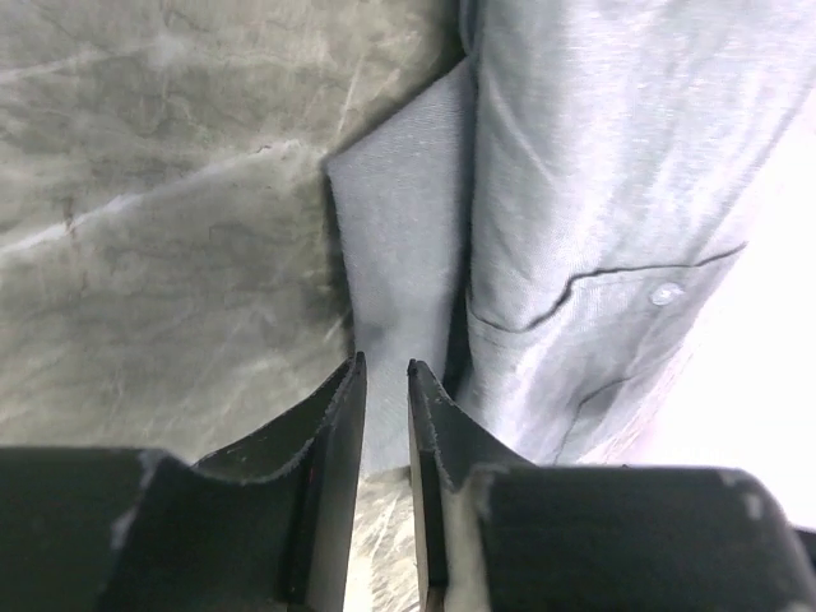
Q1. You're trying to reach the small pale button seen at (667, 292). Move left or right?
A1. right

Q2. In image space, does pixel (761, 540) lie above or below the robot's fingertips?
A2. below

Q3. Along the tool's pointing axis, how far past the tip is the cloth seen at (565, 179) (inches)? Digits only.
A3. 1.6

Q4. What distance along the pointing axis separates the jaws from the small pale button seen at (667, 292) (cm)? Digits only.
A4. 5.9

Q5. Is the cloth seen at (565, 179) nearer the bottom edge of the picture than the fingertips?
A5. no

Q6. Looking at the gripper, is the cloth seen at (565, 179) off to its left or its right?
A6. right

